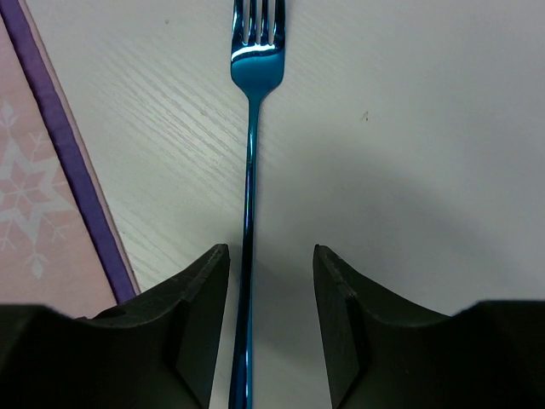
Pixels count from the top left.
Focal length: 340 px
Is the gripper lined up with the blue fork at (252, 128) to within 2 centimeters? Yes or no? no
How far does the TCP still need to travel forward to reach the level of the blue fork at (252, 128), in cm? 3.9 centimeters
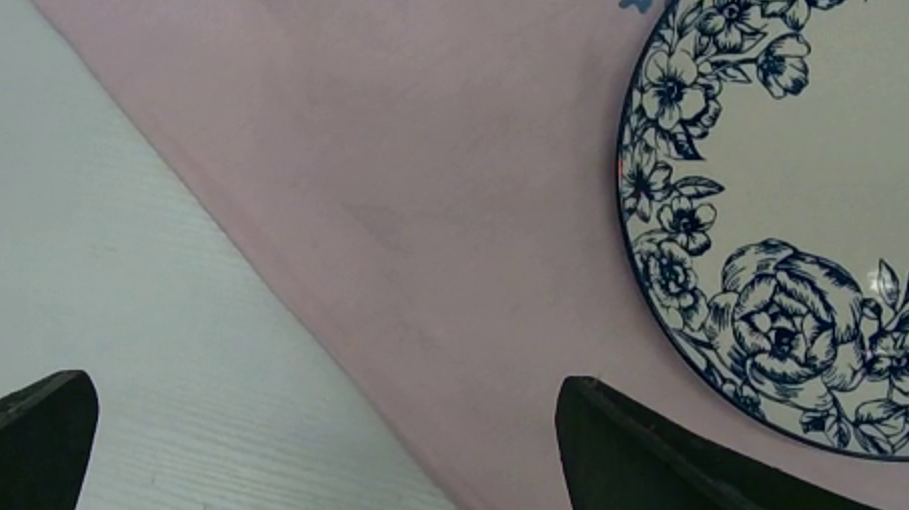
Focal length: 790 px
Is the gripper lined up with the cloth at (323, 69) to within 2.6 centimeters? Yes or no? no
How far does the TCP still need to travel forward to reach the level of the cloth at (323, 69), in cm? 18.9 centimeters
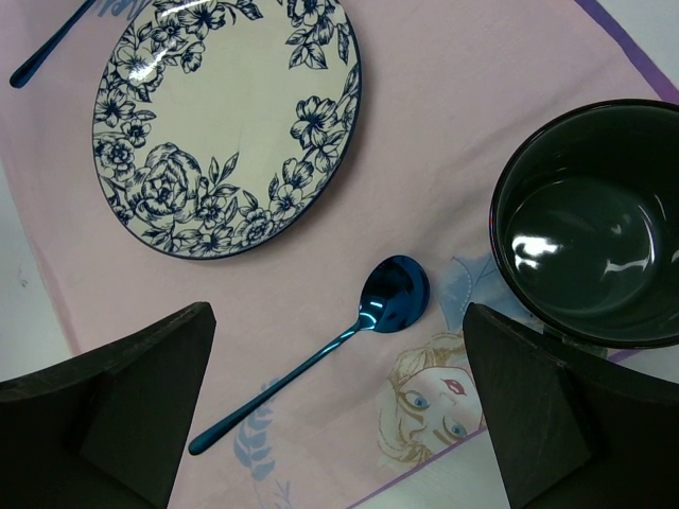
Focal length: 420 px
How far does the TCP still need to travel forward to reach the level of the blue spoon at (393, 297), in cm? 5.2 centimeters
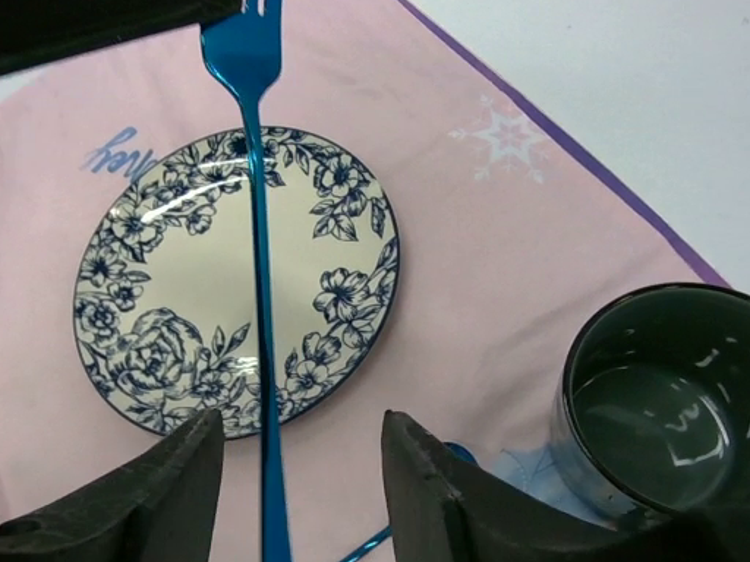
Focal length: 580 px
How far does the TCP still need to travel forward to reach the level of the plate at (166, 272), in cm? 20.9 centimeters
